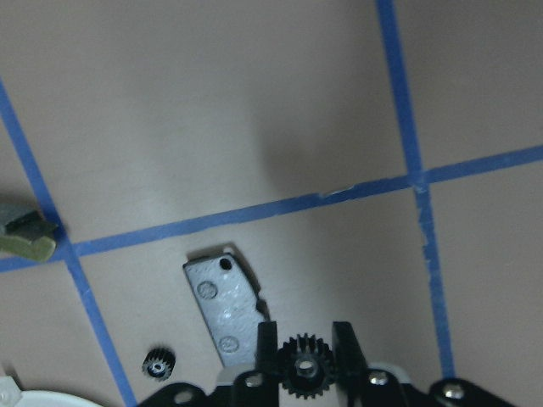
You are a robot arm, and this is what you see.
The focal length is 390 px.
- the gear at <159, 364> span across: 2 cm
